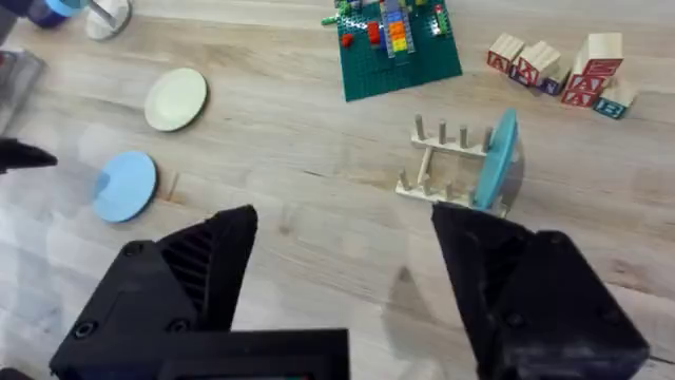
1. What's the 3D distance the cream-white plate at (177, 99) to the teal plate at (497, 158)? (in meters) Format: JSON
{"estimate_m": 0.503}
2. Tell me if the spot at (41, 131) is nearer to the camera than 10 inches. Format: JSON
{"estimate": false}
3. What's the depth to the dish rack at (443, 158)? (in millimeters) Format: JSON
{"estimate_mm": 477}
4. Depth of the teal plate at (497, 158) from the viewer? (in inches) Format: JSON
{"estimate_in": 14.4}
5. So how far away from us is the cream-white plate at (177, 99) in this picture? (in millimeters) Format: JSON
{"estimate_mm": 628}
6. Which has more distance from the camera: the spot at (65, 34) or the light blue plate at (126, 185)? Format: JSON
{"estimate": "spot at (65, 34)"}
